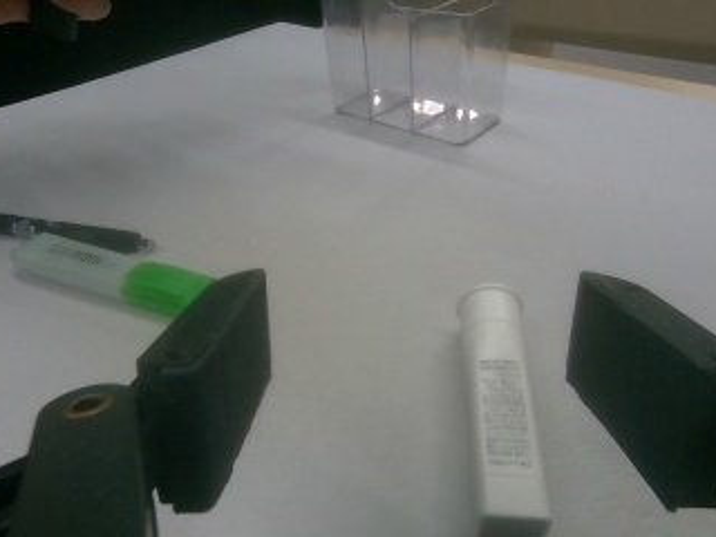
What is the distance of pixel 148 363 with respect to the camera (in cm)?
6.8

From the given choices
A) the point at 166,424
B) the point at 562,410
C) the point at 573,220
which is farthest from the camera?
the point at 573,220

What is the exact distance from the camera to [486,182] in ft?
0.99

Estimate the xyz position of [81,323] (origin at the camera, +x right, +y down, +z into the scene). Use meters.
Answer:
(-0.131, 0.026, 0.233)

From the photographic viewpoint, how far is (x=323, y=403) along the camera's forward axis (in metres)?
0.19

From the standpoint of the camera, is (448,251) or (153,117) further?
(153,117)

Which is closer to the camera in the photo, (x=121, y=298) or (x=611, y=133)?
(x=121, y=298)

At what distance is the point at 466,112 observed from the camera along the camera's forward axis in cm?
31.9

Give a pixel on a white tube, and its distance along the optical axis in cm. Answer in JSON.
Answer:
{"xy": [504, 403], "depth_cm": 15.4}

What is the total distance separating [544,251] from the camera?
246 mm

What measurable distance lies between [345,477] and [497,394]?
5.8 centimetres

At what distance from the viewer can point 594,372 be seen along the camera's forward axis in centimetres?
9.1

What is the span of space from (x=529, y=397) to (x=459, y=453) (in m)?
0.03

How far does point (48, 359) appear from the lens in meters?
0.22

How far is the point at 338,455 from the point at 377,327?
0.06 meters

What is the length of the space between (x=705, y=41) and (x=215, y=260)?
66.26 inches

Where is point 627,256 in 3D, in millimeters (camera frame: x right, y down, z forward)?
(135, -6, 238)

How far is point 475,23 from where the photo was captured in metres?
0.28
